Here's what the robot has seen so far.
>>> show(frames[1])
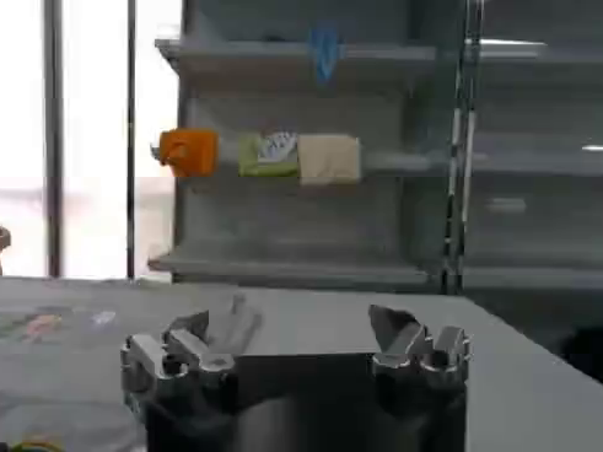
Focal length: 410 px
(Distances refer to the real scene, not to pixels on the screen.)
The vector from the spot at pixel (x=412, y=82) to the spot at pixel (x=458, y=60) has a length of 0.32 meters.
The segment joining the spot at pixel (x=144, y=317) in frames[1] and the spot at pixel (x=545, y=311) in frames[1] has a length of 1.53 meters.
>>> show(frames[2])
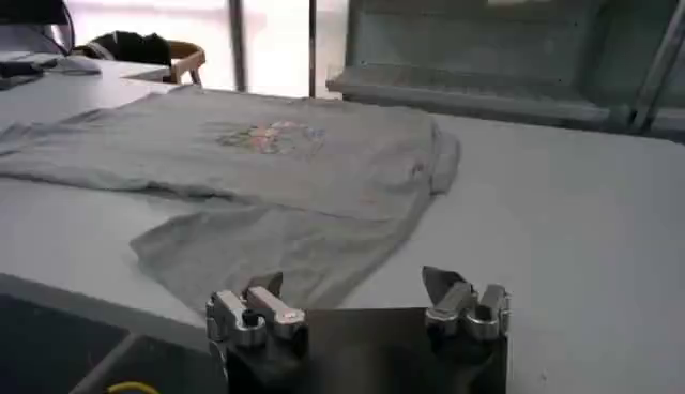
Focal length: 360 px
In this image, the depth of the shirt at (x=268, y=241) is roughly 0.30 meters.
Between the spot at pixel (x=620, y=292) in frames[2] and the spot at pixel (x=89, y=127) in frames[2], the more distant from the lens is the spot at pixel (x=89, y=127) in frames[2].
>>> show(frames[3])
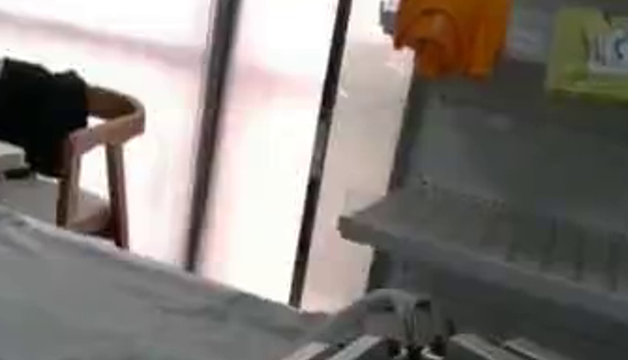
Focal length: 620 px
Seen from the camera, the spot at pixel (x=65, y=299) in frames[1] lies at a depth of 0.68 meters.
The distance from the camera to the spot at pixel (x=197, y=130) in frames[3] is 1.96 meters.
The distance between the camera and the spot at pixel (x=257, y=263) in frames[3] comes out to 1.92 meters.
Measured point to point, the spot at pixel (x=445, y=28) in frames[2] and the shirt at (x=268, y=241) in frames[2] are 1.40 meters apart.
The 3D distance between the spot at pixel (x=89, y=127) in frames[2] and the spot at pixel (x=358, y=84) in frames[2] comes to 0.86 meters.
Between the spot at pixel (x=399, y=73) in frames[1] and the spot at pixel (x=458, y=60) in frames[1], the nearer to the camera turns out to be the spot at pixel (x=458, y=60) in frames[1].
